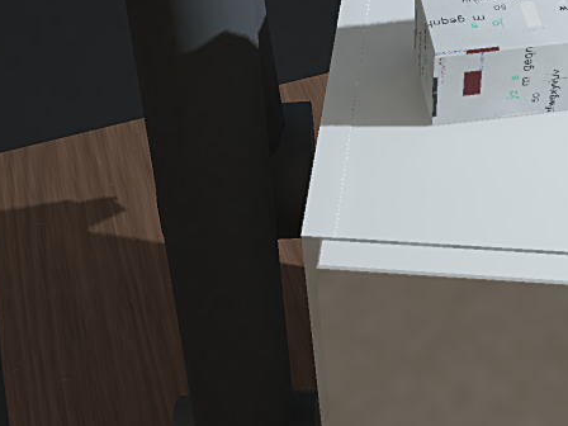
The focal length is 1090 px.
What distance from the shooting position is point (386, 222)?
0.432 meters

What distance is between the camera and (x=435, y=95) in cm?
45.1

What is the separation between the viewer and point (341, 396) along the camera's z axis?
492 millimetres

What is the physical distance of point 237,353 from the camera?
0.598 m

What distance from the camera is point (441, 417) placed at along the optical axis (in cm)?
49.4

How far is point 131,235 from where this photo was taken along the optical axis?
975 mm
